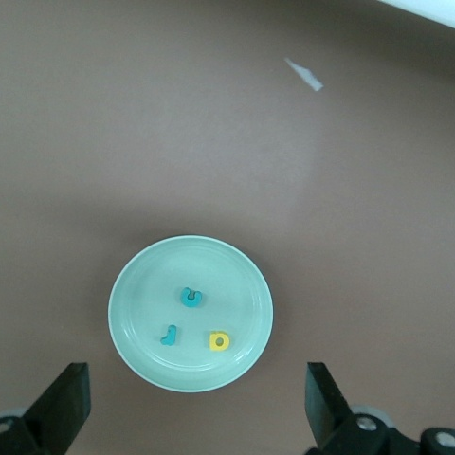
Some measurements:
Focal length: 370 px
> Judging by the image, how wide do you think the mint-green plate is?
That'd be about 7.7 inches.
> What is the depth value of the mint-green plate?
It's about 17.9 inches away.
